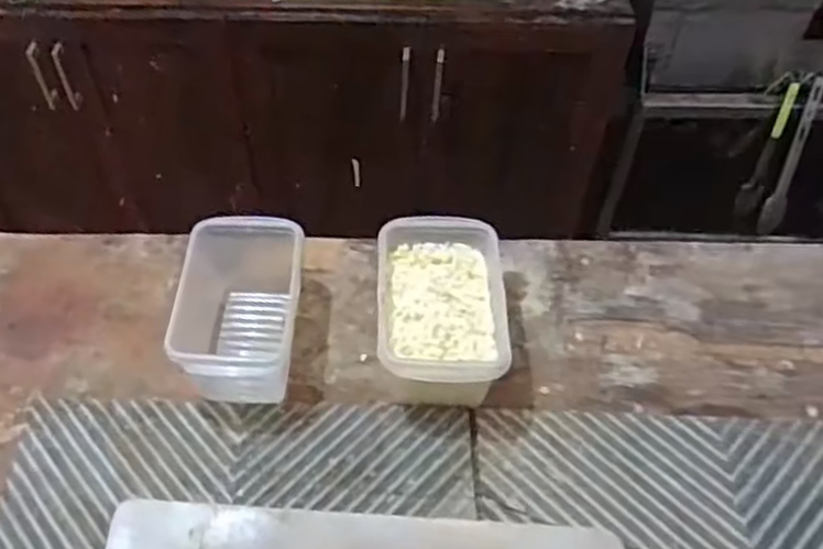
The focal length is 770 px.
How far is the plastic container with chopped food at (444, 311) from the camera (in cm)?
69.0
